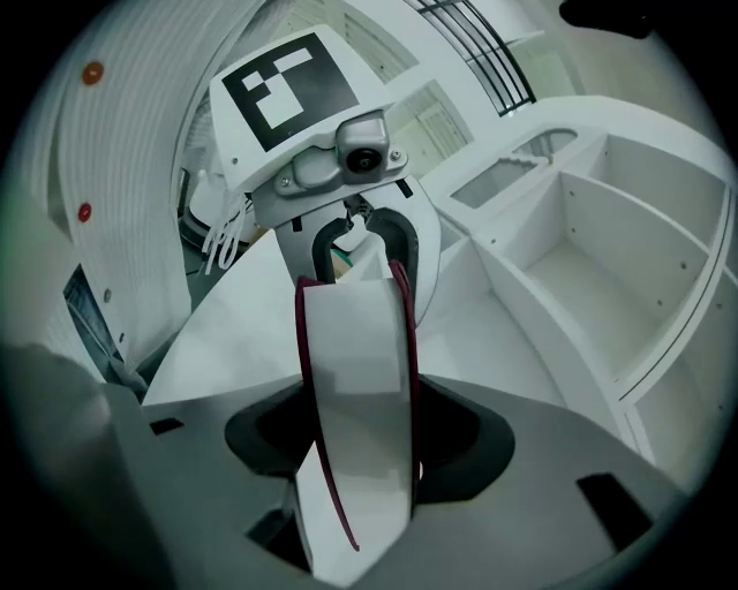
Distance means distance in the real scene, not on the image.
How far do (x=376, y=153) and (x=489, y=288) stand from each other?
0.561 meters

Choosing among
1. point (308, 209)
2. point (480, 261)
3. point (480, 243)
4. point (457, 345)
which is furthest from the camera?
point (457, 345)

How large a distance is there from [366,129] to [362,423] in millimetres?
142

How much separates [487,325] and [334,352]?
1.796ft

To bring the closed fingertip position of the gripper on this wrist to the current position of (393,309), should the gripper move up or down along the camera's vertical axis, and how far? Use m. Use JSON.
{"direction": "up", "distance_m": 0.045}

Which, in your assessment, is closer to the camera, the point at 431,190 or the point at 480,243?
the point at 480,243

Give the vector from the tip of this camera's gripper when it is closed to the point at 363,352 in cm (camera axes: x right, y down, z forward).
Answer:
(0.4, -2.6, -3.2)

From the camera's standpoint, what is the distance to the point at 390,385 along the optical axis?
2.84 inches

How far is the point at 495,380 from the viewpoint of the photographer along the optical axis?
0.371 m

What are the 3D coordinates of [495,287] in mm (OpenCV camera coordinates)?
(369, -12, 448)

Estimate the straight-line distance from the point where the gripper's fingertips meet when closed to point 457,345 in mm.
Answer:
504

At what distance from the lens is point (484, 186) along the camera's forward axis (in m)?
0.431

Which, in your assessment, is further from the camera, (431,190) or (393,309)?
(431,190)

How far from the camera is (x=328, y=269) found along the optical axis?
121mm

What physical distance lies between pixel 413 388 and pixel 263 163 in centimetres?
13.1

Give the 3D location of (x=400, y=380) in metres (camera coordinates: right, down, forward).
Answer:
(0.014, 0.040, 0.073)

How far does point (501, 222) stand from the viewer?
34.8cm

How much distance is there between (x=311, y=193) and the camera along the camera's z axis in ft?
0.306

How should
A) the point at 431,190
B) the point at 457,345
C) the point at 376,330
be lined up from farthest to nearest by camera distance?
the point at 431,190 → the point at 457,345 → the point at 376,330

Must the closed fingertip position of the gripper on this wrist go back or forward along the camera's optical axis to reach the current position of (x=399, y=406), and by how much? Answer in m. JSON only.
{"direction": "back", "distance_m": 0.035}

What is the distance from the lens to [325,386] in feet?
0.237

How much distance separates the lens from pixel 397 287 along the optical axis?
0.080 meters

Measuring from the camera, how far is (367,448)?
0.223ft

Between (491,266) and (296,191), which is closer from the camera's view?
(296,191)

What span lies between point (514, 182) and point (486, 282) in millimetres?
293

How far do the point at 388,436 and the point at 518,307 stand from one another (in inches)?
17.10

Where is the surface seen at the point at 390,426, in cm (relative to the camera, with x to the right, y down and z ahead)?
(1.0, 6.4, 7.0)
